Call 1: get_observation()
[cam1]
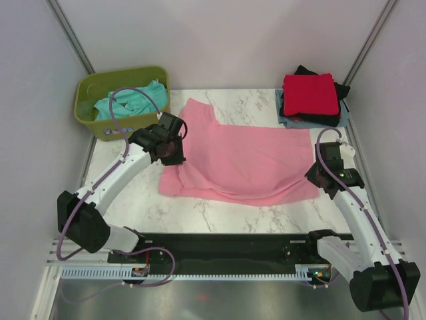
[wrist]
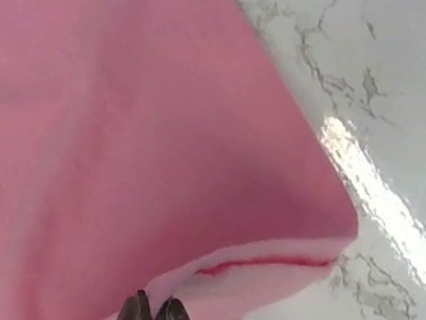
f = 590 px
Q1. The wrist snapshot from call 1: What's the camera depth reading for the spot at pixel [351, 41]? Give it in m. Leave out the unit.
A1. 0.251

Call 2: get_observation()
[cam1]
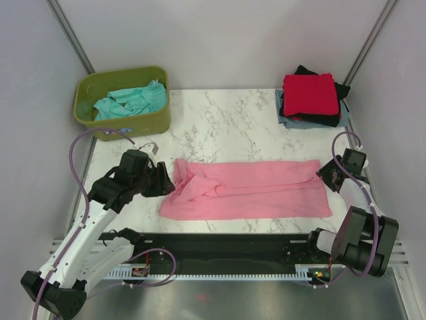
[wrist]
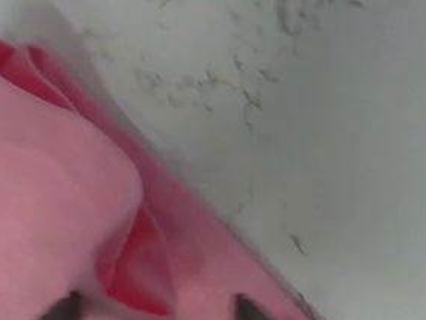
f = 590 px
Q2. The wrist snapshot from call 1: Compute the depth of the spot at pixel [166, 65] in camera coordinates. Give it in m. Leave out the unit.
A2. 0.260

